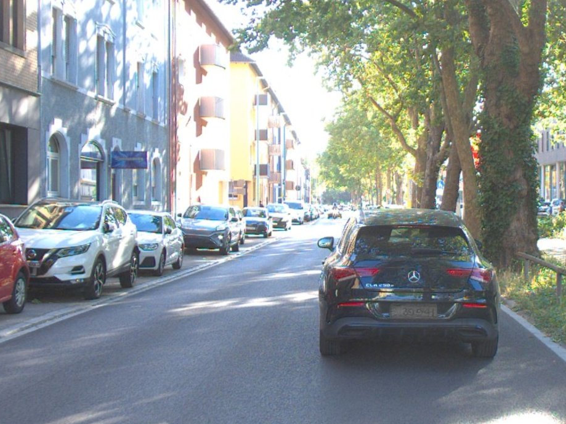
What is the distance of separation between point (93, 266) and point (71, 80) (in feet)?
54.3

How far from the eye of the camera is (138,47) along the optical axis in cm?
4076

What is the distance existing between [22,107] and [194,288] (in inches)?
389

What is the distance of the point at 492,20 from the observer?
18733 mm

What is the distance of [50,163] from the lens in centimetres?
3031

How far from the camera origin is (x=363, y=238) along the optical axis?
9109mm

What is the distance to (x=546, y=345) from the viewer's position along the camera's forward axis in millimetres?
10782

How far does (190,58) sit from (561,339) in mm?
42595

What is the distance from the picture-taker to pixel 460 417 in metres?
7.17

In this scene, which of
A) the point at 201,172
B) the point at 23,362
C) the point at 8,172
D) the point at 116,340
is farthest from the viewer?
the point at 201,172

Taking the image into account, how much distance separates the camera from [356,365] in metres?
9.44

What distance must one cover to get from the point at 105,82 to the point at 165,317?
22665mm

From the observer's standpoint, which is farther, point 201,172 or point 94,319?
point 201,172

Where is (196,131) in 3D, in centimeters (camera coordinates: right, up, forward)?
(-464, 414, 5416)

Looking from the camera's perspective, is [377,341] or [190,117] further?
[190,117]

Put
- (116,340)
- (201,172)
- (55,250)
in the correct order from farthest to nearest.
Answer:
(201,172) > (55,250) > (116,340)

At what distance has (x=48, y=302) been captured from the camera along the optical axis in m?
16.8

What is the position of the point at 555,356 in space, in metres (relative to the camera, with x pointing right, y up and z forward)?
(2.80, -1.42, 10.03)

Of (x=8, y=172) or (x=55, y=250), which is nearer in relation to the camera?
(x=55, y=250)

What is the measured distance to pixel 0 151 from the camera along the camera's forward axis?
89.5 ft

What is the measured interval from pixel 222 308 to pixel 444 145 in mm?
32940

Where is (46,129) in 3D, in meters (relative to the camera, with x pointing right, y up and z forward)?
(-6.72, 2.25, 29.21)

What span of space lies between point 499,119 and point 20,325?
9.67 meters
